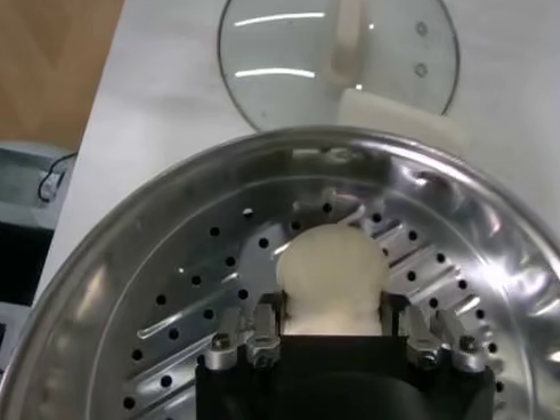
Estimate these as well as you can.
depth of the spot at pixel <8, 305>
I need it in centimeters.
Somewhere near 86.3 cm.
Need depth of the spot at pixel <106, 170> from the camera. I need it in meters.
I'd estimate 0.419 m.
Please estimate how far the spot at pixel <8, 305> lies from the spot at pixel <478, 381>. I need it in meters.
Best guess: 0.995 m.
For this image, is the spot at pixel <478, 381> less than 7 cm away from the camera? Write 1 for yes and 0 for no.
0
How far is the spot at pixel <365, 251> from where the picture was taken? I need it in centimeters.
Maybe 22.5 cm.
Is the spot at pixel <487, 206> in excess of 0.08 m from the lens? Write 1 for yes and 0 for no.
1
